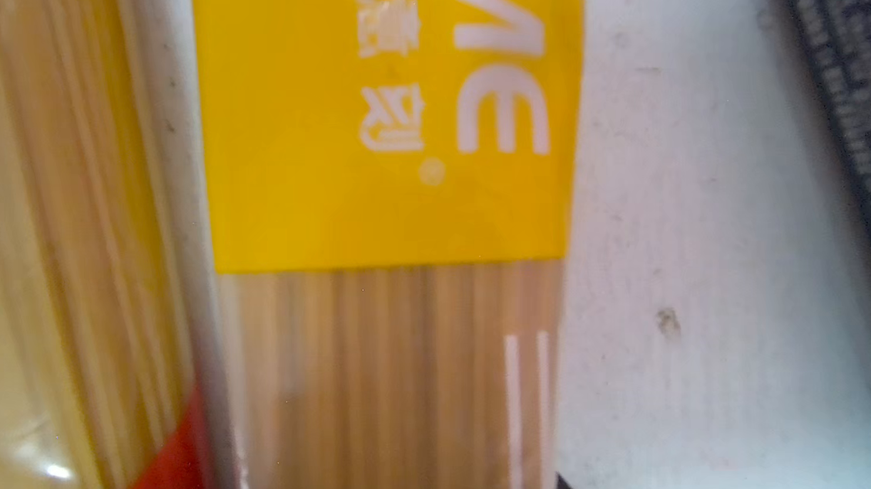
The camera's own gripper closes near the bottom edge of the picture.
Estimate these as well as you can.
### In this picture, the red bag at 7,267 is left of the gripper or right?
Left.

